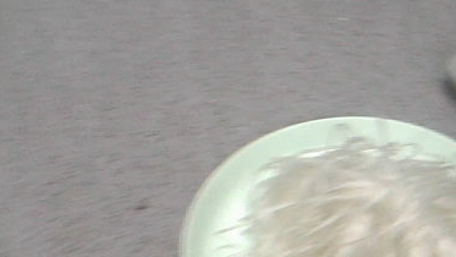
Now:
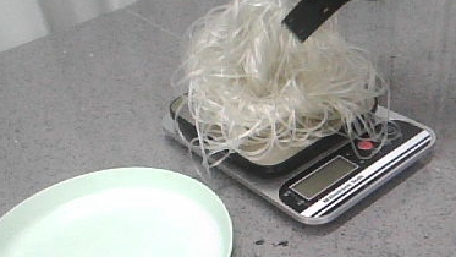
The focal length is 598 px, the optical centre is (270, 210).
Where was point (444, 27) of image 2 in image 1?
out of view
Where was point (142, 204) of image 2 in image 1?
hidden
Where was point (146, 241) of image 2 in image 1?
hidden
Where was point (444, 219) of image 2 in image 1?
out of view
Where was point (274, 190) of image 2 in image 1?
out of view
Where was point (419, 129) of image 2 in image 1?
out of view
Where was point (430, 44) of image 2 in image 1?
out of view
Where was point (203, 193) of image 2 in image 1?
out of view
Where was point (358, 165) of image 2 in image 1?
out of view
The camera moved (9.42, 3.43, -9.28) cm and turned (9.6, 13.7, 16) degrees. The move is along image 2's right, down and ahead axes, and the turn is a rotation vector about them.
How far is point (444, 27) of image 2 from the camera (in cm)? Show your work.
Match in image 1: out of view, so can't triangulate
Depth by eye ~ 66.7 cm
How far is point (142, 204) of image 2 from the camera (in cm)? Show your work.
Match in image 1: hidden, so can't triangulate
Depth by eye ~ 46.9 cm
